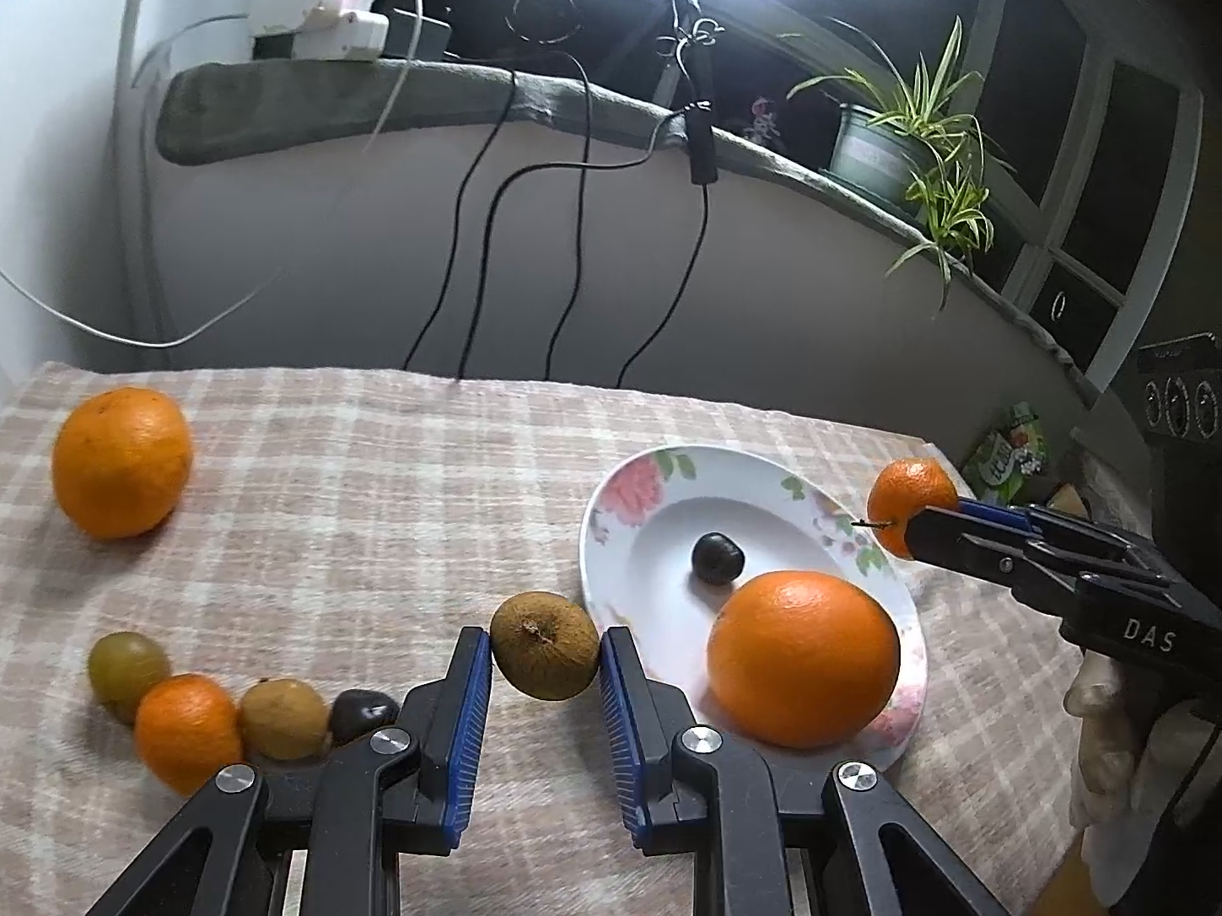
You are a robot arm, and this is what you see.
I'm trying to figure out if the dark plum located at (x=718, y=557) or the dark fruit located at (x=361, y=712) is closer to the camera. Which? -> The dark fruit.
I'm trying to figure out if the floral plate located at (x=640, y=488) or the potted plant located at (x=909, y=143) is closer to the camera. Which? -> The floral plate.
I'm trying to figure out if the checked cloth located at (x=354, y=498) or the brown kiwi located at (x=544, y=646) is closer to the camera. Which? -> The brown kiwi.
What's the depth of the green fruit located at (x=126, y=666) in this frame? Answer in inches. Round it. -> 5 in.
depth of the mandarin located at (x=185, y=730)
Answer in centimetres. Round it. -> 11 cm.
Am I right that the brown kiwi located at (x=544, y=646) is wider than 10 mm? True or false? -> True.
